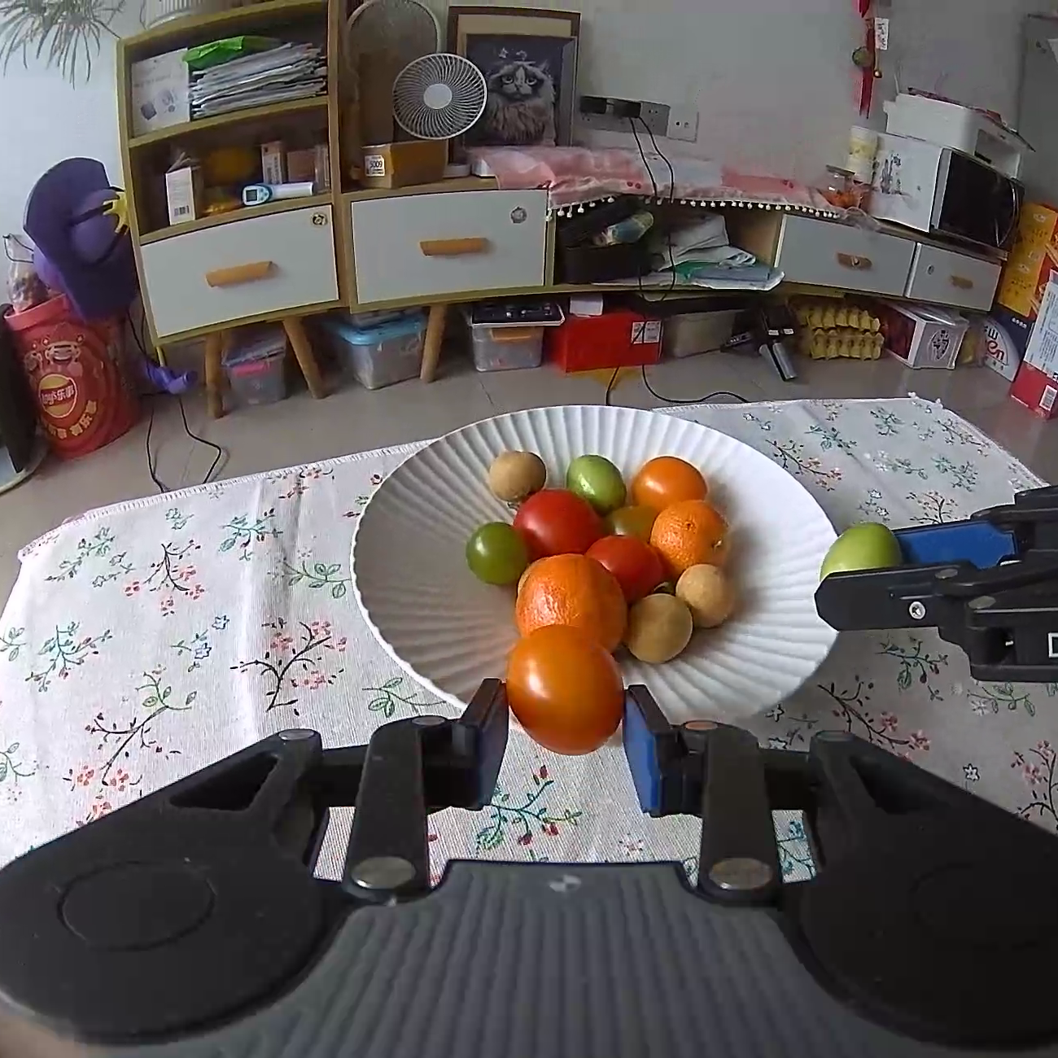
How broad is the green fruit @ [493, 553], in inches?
I'd say 1.0 in.
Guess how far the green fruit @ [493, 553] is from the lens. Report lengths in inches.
Somewhere near 9.7 in.
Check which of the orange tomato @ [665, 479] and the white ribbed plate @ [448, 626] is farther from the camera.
The orange tomato sits farther back.
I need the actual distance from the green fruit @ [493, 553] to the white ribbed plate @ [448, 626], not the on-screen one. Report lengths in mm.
Looks like 38 mm.
